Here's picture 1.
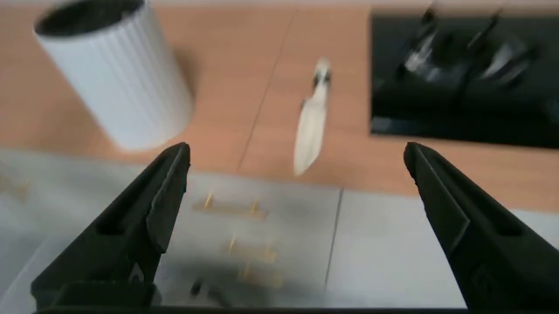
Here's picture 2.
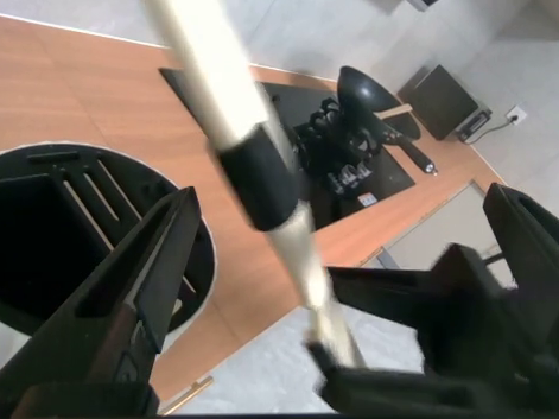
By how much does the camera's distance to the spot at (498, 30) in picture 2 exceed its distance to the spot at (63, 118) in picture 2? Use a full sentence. The distance from the camera to the spot at (498, 30) in picture 2 exceeds that to the spot at (63, 118) in picture 2 by 1.182 m.
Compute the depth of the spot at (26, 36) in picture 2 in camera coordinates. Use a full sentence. Relative to the camera, the spot at (26, 36) in picture 2 sits at a depth of 0.625 m.
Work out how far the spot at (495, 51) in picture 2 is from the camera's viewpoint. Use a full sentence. The spot at (495, 51) in picture 2 is at a depth of 1.731 m.
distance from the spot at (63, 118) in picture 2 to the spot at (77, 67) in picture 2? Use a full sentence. The real-world distance between the spot at (63, 118) in picture 2 and the spot at (77, 67) in picture 2 is approximately 0.136 m.
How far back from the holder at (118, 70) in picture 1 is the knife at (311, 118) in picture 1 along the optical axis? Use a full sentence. Relative to the camera, the knife at (311, 118) in picture 1 is deeper than the holder at (118, 70) in picture 1 by 0.121 m.
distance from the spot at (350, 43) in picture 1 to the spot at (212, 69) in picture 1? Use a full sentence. The actual distance between the spot at (350, 43) in picture 1 and the spot at (212, 69) in picture 1 is close to 0.323 m.
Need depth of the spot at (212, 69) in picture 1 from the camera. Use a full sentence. The distance between the lens and the spot at (212, 69) in picture 1 is 0.630 m.
